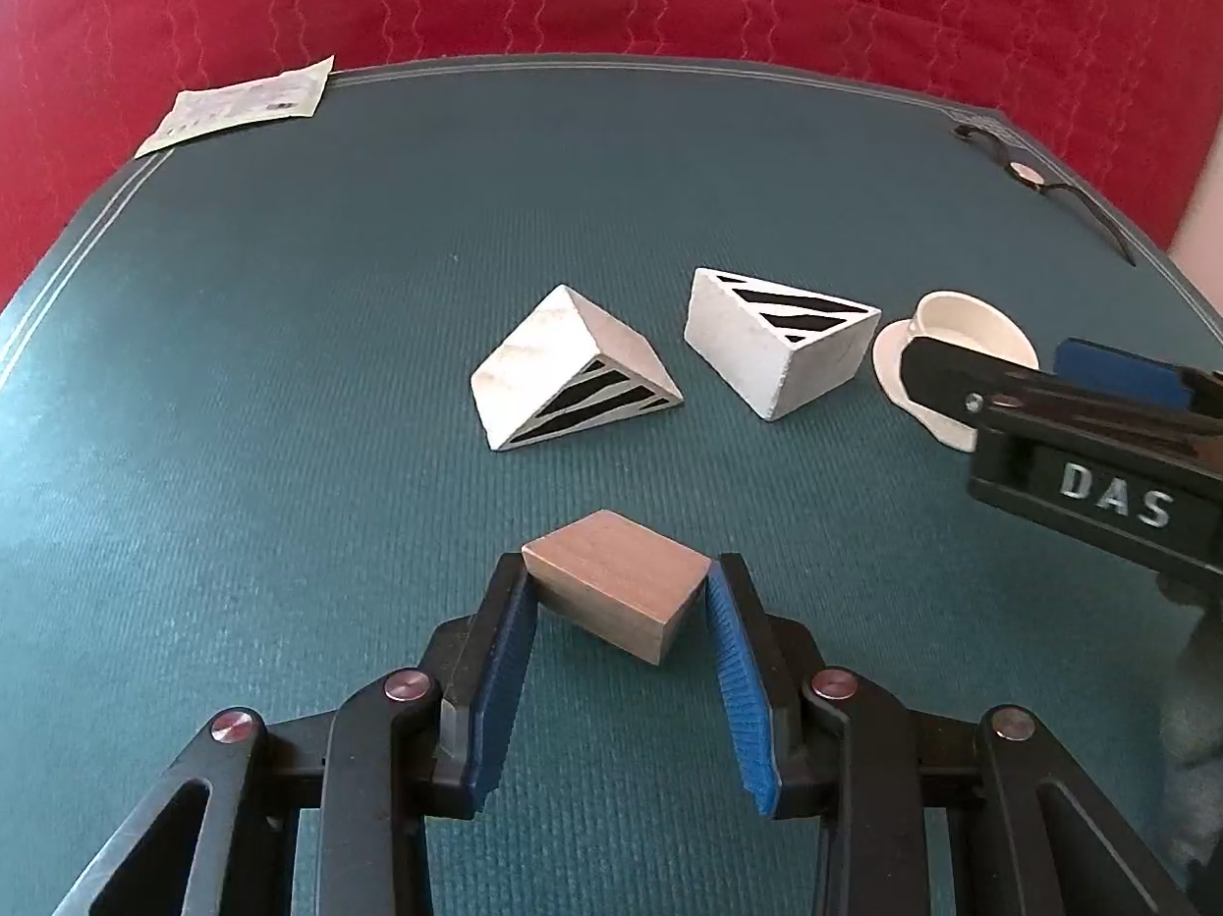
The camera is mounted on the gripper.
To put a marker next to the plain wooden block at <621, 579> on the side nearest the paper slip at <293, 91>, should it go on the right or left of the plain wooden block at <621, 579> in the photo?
Left.
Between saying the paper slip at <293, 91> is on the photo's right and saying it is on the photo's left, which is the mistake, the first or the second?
The first.
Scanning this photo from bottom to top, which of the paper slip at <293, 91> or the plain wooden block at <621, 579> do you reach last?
The paper slip.
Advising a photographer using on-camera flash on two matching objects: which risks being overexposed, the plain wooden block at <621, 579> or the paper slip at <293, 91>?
The plain wooden block.
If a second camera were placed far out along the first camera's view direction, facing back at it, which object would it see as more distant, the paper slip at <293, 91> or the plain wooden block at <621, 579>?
The plain wooden block.
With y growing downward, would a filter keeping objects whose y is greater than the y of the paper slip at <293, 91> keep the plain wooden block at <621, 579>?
Yes.
